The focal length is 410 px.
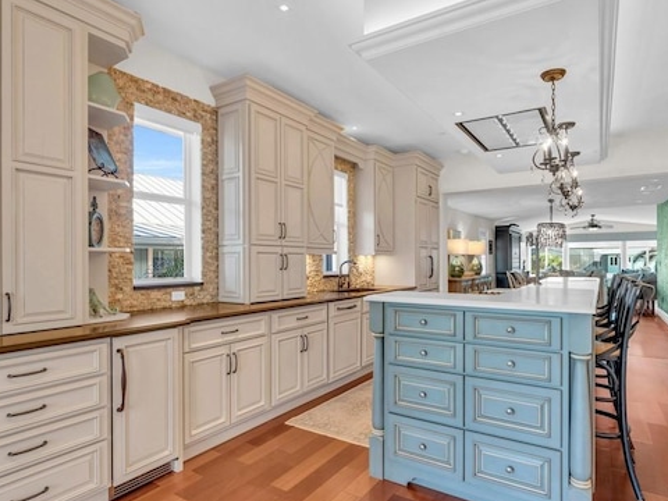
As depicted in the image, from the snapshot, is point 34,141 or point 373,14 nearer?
point 34,141

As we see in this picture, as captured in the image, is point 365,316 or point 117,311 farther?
point 365,316

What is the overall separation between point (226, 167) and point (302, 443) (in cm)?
233

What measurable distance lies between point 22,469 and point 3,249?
102cm

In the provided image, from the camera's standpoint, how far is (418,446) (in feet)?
7.49

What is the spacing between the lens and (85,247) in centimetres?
232

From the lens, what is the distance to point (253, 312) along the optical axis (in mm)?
3146

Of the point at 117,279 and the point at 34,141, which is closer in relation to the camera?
the point at 34,141

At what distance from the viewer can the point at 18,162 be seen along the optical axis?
208 centimetres

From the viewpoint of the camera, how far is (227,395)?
2920mm

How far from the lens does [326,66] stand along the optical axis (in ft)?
11.4

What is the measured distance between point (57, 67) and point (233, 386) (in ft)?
7.28

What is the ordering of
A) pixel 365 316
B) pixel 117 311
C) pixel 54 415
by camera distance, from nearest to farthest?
pixel 54 415 → pixel 117 311 → pixel 365 316

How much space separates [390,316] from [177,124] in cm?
238

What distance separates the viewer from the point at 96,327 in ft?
7.42

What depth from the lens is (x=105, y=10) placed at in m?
2.43

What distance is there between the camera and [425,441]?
7.40 ft

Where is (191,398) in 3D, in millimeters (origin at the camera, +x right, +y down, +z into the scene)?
(-926, 966, 2659)

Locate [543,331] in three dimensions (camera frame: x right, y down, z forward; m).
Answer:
(1.02, 0.40, 1.96)

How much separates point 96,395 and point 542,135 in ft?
14.7

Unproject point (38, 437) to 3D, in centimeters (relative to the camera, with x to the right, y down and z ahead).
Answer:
(-136, 87, 190)

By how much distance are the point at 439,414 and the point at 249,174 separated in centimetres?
237

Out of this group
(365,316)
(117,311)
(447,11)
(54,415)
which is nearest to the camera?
(54,415)
